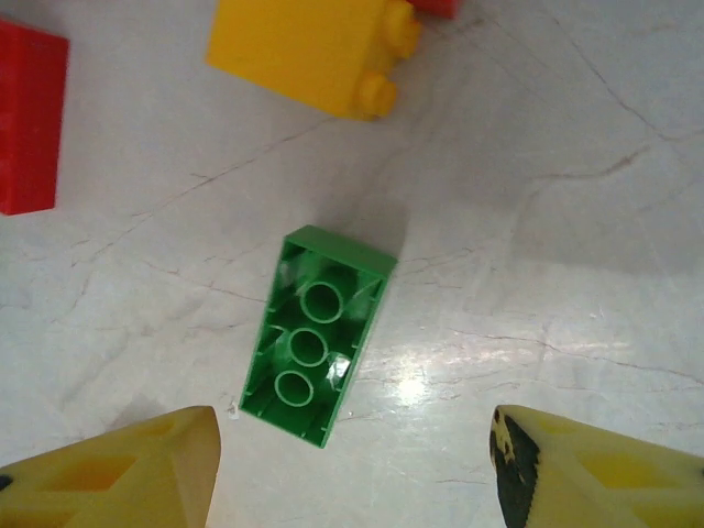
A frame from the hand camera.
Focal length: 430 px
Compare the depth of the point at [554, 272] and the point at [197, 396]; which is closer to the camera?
The point at [554, 272] is closest.

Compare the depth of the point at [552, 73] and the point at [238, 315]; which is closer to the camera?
The point at [552, 73] is closest.

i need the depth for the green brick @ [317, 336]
Maybe 12.9 cm.

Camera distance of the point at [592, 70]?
Roughly 11.1 cm.

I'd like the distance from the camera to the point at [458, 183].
Close to 12.8 cm.

